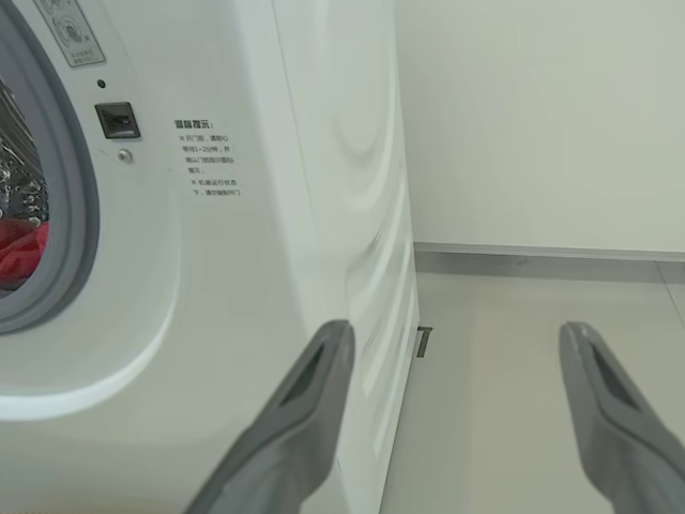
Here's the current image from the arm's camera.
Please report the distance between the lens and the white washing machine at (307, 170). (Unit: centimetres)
38.1 cm
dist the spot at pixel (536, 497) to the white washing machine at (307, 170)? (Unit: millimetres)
462 mm
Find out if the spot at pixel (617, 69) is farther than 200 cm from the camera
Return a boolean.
False
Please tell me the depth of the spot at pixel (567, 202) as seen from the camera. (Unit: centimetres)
87.6 cm
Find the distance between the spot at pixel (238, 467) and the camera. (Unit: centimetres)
7.6 cm
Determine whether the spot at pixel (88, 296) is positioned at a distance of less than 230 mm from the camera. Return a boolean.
False
